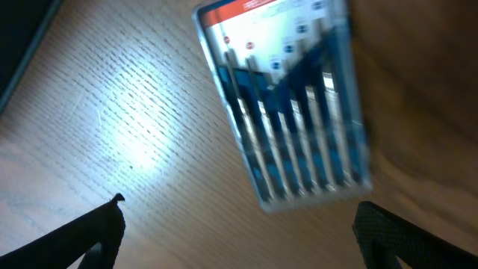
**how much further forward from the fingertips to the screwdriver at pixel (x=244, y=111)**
2.9 in

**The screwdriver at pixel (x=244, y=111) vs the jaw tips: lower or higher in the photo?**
higher

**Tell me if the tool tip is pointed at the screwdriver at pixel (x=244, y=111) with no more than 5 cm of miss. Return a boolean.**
true

